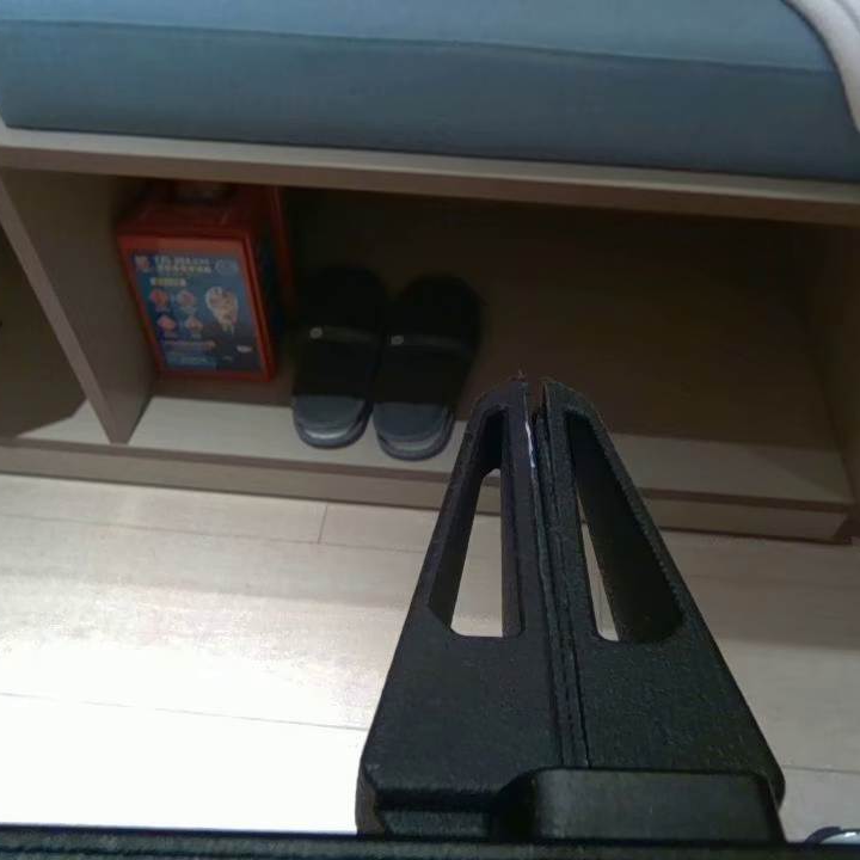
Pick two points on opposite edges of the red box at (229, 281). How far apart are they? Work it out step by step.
Physical span ~ 17.9 cm
Edge pixels: (128, 277), (289, 284)
Apparent span = sqrt((289 - 128)**2 + (284 - 277)**2) = 161 px
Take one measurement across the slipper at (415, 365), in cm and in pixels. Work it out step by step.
Physical span ~ 9.8 cm
Edge pixels: (382, 358), (466, 377)
Apparent span = sqrt((466 - 382)**2 + (377 - 358)**2) = 86 px
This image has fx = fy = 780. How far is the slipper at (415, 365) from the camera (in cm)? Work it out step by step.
Distance from the camera = focal length * physical span / apparent span = 780 * 9.8 / 86 = 88.9 cm
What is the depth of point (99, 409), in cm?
79.3
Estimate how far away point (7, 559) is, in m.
0.827
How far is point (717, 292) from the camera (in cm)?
101.0
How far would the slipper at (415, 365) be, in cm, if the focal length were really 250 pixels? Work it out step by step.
Distance from the camera = focal length * physical span / apparent span = 250 * 9.8 / 86 = 28.5 cm
